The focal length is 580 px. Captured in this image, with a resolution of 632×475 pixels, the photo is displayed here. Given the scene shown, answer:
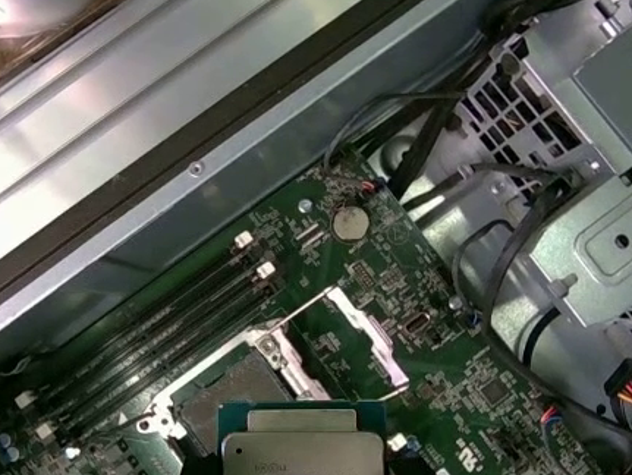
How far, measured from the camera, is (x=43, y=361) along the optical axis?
312mm

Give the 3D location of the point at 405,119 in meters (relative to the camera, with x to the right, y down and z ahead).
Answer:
(0.053, -0.071, 0.357)

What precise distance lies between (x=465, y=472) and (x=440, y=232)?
13.6cm

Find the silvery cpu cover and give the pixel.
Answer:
[373, 332]

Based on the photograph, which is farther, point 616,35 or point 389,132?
point 389,132

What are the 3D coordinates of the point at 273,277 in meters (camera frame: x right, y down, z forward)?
(-0.024, 0.023, 0.327)

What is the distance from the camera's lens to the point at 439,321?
0.331 m

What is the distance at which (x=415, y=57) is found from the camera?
0.862ft

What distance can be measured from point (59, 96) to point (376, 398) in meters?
0.265

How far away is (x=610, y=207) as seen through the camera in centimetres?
25.9

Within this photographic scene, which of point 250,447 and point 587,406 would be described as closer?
point 250,447

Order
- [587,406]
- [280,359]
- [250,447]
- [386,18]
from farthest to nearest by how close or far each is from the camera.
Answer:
[587,406] → [280,359] → [386,18] → [250,447]

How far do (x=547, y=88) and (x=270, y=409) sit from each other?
0.197 meters

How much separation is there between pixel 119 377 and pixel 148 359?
0.019m

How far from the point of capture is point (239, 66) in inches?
14.12

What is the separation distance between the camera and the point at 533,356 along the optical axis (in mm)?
343

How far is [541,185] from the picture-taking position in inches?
12.33

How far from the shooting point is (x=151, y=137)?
1.154 ft
